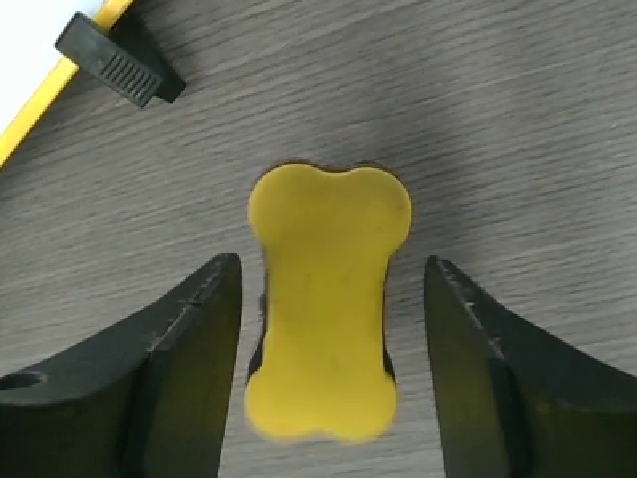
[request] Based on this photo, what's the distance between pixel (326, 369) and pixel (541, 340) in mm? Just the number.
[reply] 62
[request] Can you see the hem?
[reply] No
